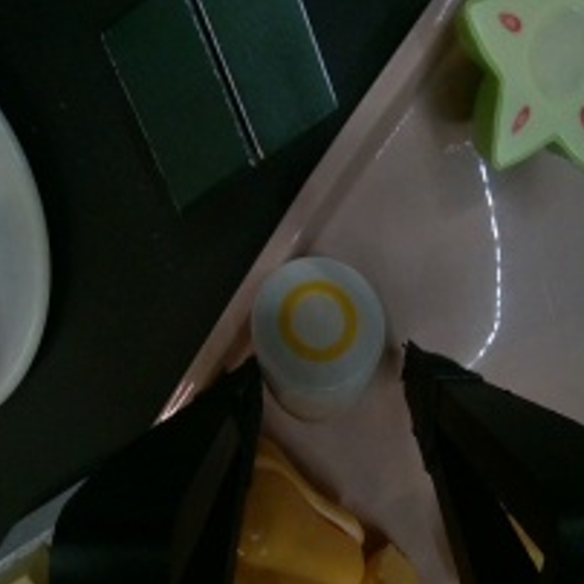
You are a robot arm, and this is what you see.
* **closest between the pale plate @ <516, 255> and the green star-shaped slice @ <559, 70>:** The green star-shaped slice
* **depth to pixel <310, 53>:** 109 mm
* **pixel <547, 186> z distance from camera:** 150 mm
* **pixel <345, 82> depth estimate:** 145 mm
